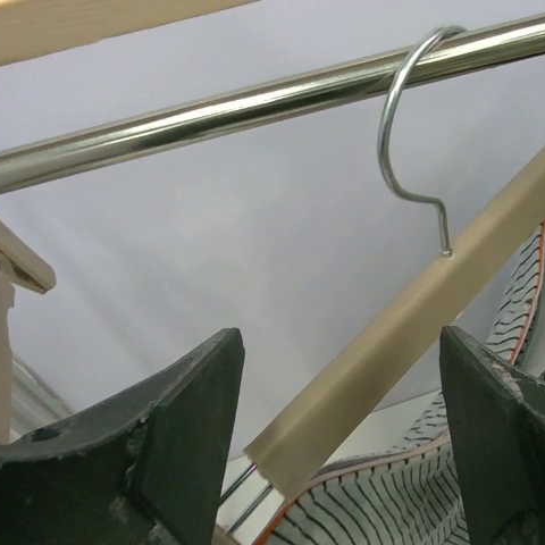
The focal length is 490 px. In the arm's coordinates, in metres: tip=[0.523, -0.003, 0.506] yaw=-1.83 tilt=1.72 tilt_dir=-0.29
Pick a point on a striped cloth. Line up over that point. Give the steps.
Striped cloth: pixel (383, 499)
Where the gripper would land: (349, 365)
Error right in the image ≈ -0.002 m
Error up in the image ≈ -0.005 m
Image right, in the arm's axes = (cos(yaw), sin(yaw)) = (cos(-1.83), sin(-1.83)) = (-0.256, -0.967)
Image up, in the arm's axes = (-sin(yaw), cos(yaw)) = (0.967, -0.256)
Move = error right × image right + error up × image up = -0.002 × (-0.256, -0.967) + (-0.005) × (0.967, -0.256) = (-0.004, 0.003) m
New position = tip + move = (0.523, -0.003) + (-0.004, 0.003) = (0.519, 0.000) m
Length of the move = √((-0.004)² + 0.003²) = 0.005 m
Lined up to begin with (within 0.02 m)? 0.005 < 0.02, so yes
